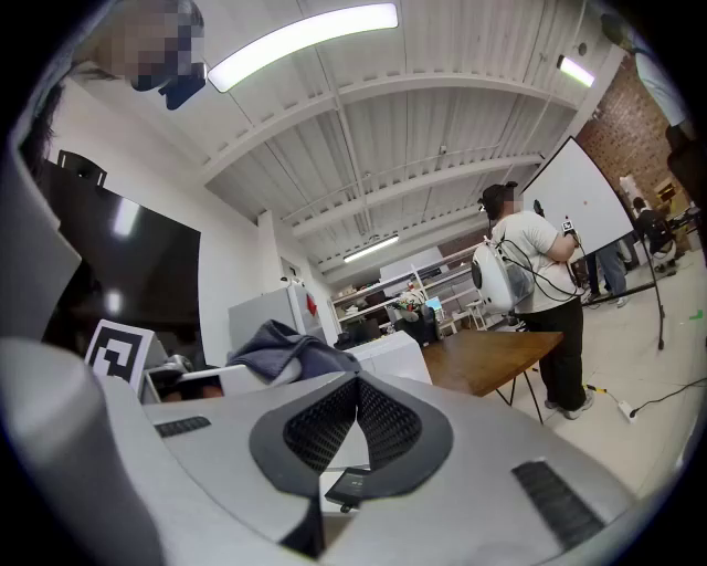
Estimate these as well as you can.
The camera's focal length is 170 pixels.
<question>Quick one: the spot at <265, 247> or the spot at <412, 247>, which is farther out from the camera?</question>
<answer>the spot at <412, 247></answer>
<question>Could you estimate how far the spot at <414, 284> is from the camera, in feet?</question>
<answer>11.4 feet</answer>
<question>Quick one: depth of the spot at <223, 248>, in feet?</question>
<answer>4.2 feet</answer>
<question>Estimate the true distance between the spot at <223, 248> and the spot at <400, 234>. I need it in feet.</question>
<answer>11.7 feet</answer>
<question>Camera-wise, the spot at <398, 203> or the spot at <400, 234>, which is closer?</question>
<answer>the spot at <398, 203></answer>
